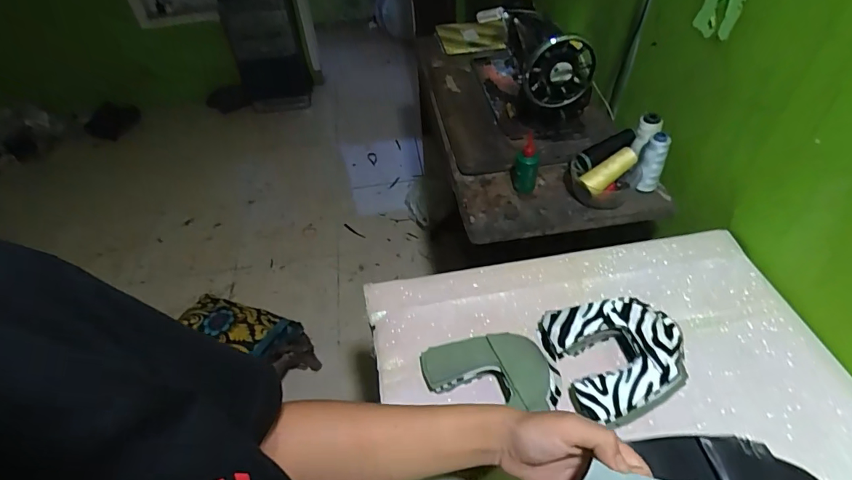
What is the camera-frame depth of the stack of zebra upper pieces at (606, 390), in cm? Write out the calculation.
Opposite edges: (540, 341), (683, 341)
Physical size across the line of sight: about 18.8 cm
Size in pixels = 683 - 540 = 143 px
Focal length: about 450 px
Depth = focal length * physical size / size in pixels = 450 * 18.8 / 143 = 59.2 cm
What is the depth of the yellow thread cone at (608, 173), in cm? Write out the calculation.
Opposite edges: (586, 187), (637, 154)
Physical size across the line of sight: about 11.2 cm
Size in pixels = sqrt((637 - 586)^2 + (187 - 154)^2) = 61 px
Depth = focal length * physical size / size in pixels = 450 * 11.2 / 61 = 82.6 cm
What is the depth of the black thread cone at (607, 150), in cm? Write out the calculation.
Opposite edges: (576, 165), (635, 131)
Physical size across the line of sight: about 12.7 cm
Size in pixels = sqrt((635 - 576)^2 + (165 - 131)^2) = 68 px
Depth = focal length * physical size / size in pixels = 450 * 12.7 / 68 = 84.0 cm
